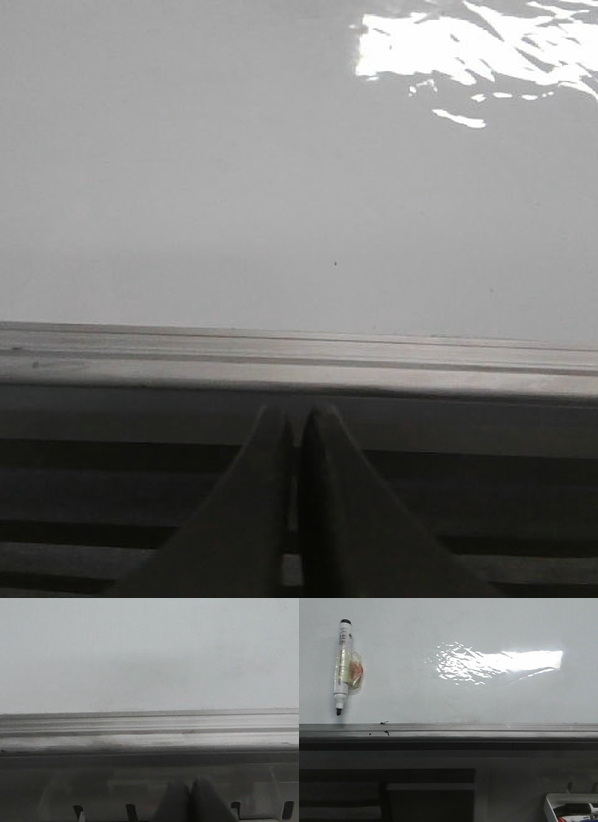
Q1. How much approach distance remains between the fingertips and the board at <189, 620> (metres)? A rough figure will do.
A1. 0.10 m

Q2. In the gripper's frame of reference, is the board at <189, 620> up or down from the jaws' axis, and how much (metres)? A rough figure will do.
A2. 0.04 m up

